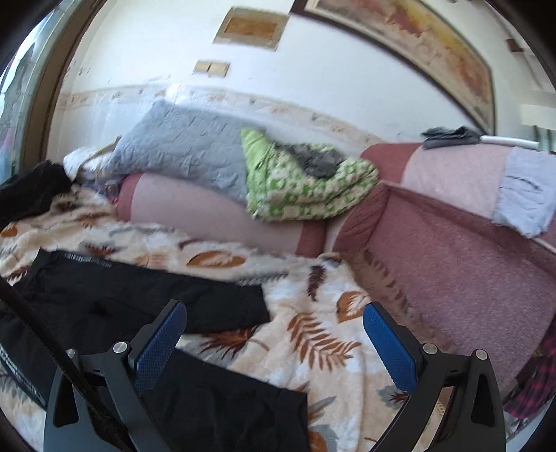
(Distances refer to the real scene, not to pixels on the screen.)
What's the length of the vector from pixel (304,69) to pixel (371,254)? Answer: 90.2 centimetres
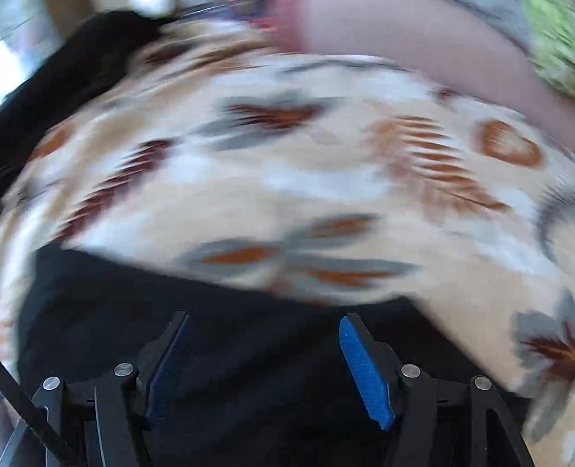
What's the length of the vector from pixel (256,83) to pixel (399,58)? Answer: 26.6 centimetres
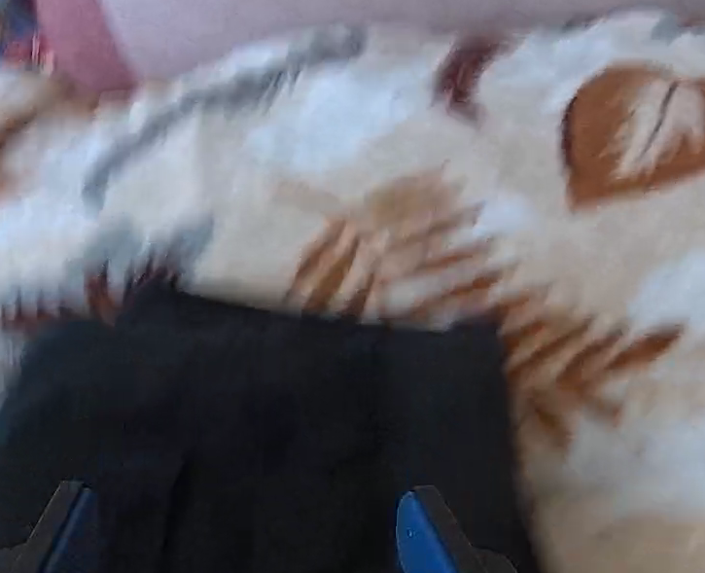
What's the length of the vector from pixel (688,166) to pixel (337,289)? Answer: 19.1 centimetres
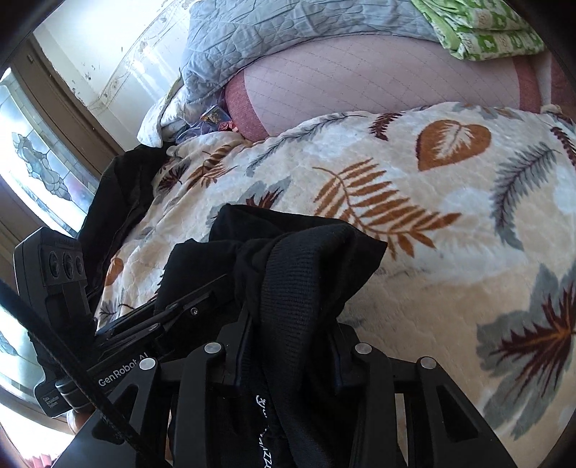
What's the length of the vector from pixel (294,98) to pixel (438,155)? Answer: 31.6 centimetres
